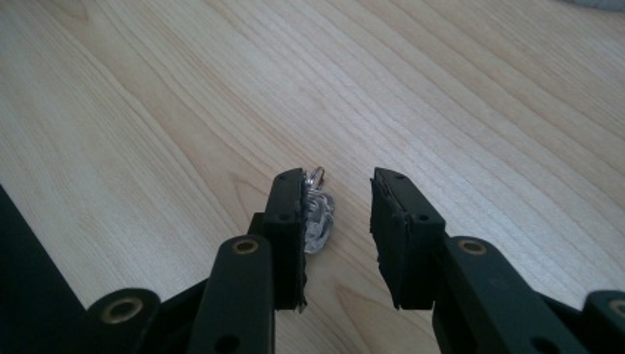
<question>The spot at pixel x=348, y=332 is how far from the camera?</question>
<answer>The camera is 14.1 centimetres from the spot at pixel x=348, y=332.</answer>
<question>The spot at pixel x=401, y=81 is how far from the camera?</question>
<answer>The camera is 15.7 centimetres from the spot at pixel x=401, y=81.</answer>
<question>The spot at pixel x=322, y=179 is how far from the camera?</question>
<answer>The camera is 15.5 centimetres from the spot at pixel x=322, y=179.</answer>
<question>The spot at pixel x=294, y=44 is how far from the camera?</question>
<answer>The camera is 16.9 centimetres from the spot at pixel x=294, y=44.</answer>
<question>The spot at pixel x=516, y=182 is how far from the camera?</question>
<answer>The camera is 14.2 centimetres from the spot at pixel x=516, y=182.</answer>
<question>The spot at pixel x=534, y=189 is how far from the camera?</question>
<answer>The camera is 14.0 centimetres from the spot at pixel x=534, y=189.</answer>
